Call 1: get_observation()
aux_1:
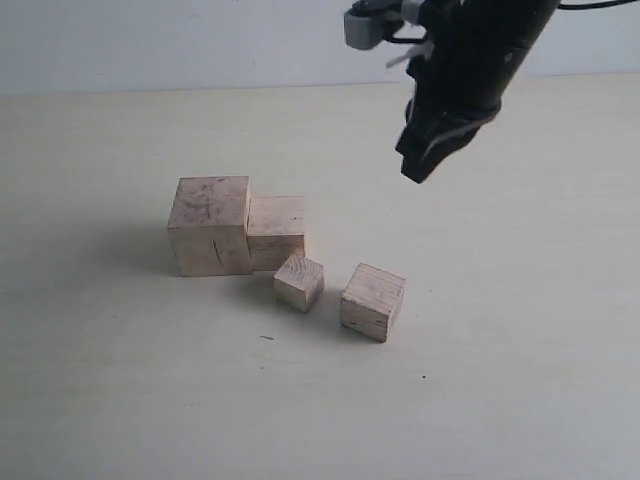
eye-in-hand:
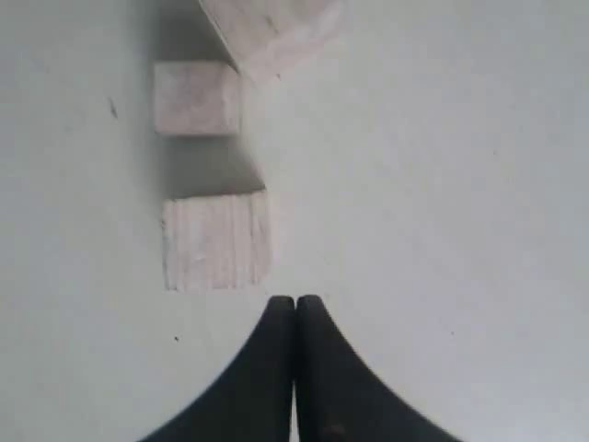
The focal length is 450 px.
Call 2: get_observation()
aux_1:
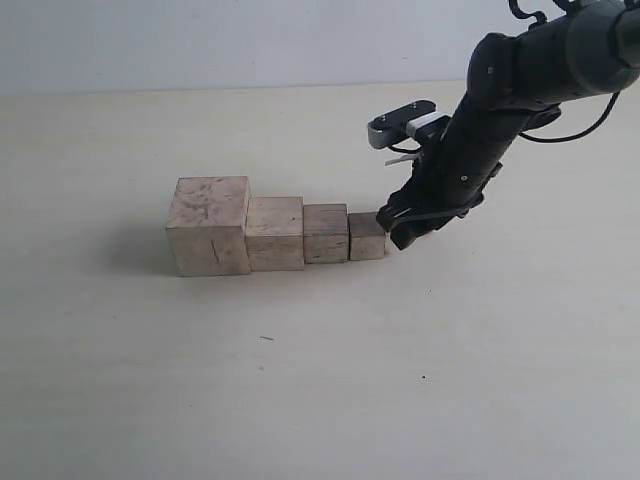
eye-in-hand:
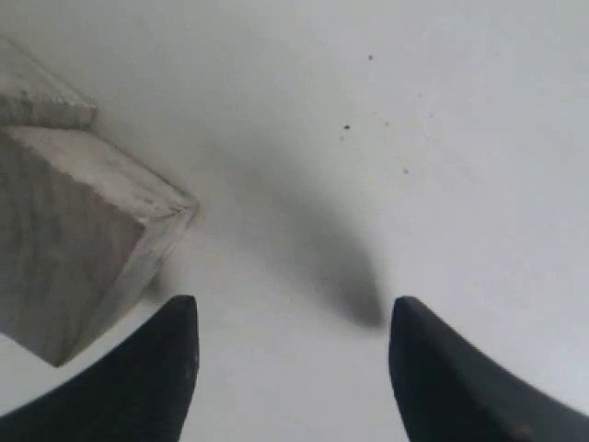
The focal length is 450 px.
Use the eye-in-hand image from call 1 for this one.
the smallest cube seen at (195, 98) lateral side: Left.
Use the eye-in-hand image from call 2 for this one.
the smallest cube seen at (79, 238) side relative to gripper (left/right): Left.
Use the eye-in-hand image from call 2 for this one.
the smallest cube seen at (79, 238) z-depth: 10 cm.
